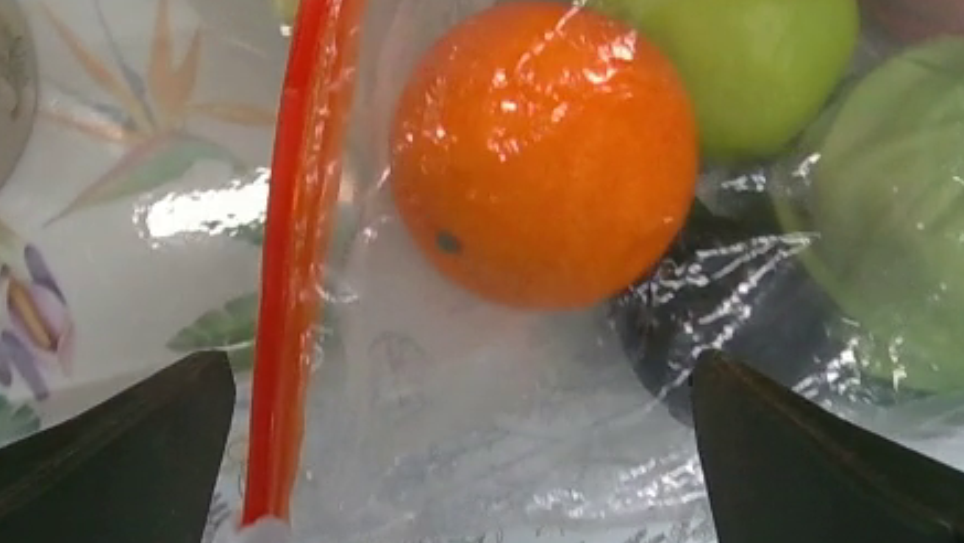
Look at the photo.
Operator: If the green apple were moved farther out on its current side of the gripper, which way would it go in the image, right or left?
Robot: right
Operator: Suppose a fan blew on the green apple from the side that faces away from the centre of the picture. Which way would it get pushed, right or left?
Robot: left
